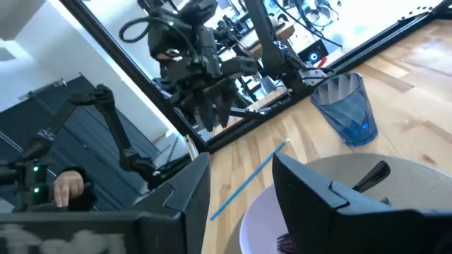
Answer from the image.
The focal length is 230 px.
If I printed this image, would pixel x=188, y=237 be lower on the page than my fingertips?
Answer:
yes
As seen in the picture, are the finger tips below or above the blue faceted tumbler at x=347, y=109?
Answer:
below
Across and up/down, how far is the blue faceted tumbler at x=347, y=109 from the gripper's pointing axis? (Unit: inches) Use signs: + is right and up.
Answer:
[7.5, -2.1]
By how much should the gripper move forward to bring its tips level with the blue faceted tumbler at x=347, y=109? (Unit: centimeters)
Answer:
26.6
